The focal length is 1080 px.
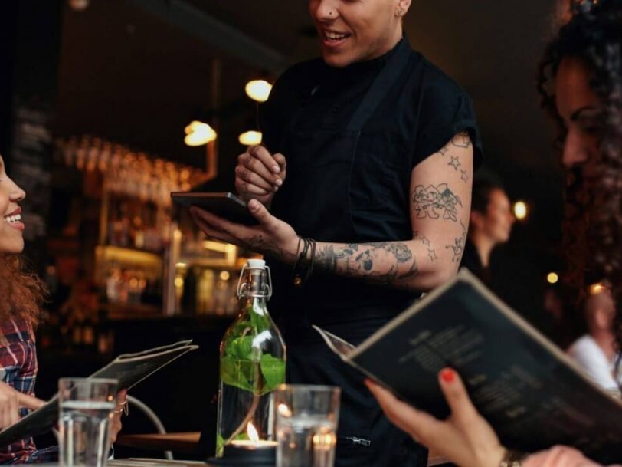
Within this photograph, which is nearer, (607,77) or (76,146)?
(607,77)

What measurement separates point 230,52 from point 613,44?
6622mm

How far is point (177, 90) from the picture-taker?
873 centimetres

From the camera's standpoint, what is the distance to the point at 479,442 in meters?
1.26

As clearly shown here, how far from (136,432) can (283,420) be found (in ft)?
12.5

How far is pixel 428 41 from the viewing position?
304 inches

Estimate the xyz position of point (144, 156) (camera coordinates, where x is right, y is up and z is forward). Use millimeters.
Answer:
(-1512, 696, 9720)

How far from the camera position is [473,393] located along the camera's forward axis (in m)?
1.23

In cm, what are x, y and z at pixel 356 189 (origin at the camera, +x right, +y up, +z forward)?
(10, 9, 227)

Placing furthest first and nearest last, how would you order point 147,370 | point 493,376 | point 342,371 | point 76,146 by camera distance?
point 76,146, point 342,371, point 147,370, point 493,376

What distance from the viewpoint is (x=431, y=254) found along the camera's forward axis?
2.18 metres

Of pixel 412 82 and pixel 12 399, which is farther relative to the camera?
pixel 412 82

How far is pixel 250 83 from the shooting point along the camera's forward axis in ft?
20.9

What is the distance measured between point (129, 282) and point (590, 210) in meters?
7.98

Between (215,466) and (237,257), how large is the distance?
26.2 feet

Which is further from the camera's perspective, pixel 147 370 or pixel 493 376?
pixel 147 370

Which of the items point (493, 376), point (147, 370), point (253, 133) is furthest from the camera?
point (253, 133)

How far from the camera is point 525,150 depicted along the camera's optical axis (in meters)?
10.8

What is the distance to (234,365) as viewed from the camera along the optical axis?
74.3 inches

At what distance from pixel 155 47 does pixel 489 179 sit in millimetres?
4978

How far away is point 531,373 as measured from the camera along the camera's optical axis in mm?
1141

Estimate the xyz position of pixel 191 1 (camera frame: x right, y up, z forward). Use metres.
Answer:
(-0.80, 1.54, 7.14)

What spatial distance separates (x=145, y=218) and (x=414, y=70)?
24.3 feet
